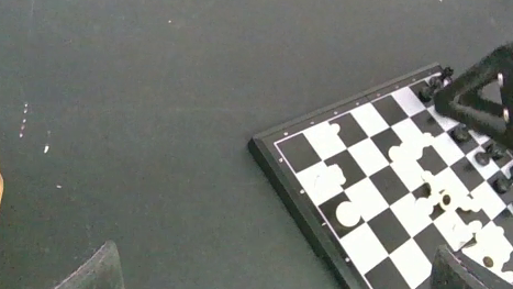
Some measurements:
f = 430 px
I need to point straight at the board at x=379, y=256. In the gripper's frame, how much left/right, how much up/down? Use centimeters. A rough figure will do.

right 8 cm; down 17 cm

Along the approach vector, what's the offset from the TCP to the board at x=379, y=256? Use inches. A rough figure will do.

8 in

